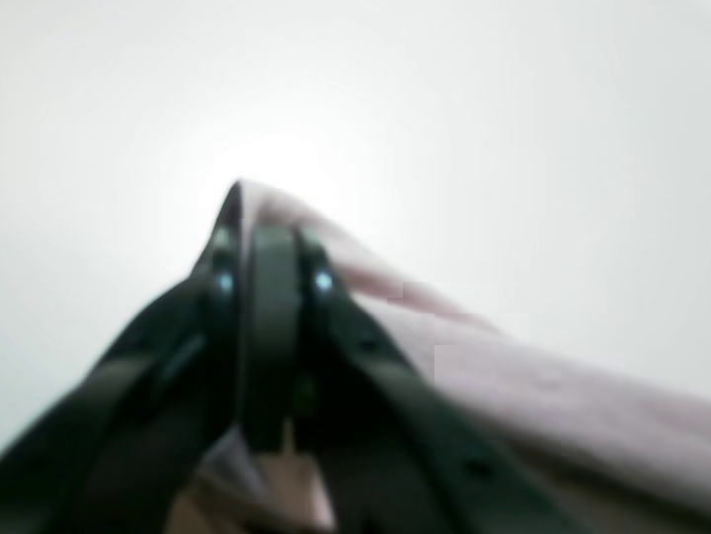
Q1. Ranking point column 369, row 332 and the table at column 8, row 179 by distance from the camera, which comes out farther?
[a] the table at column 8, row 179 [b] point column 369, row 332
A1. a

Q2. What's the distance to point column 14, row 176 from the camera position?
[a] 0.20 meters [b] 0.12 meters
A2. a

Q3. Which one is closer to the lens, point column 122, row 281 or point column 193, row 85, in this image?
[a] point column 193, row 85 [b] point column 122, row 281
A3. b

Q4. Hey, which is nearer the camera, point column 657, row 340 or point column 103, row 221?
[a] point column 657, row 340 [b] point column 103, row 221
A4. b

